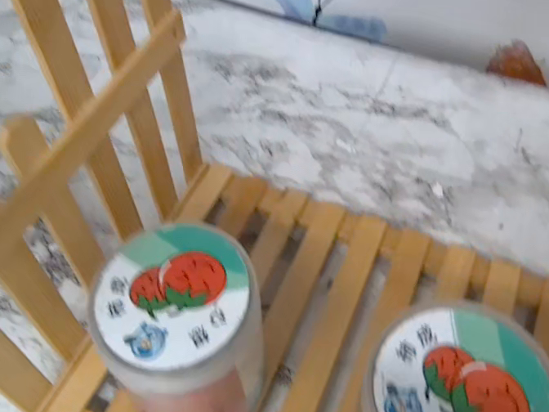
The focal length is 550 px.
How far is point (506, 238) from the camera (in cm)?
40.4
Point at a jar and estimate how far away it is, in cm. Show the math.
Pixel: (176, 295)
Edge pixels: (107, 370), (259, 294)
Apparent size = √((259 − 107)² + (370 − 294)²) = 170 px
Real size ≈ 7.7 cm
Depth = focal length × real size ÷ apparent size = 550 × 7.7 ÷ 170 = 24.9 cm
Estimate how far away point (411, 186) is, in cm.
43.6
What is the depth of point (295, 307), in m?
0.361
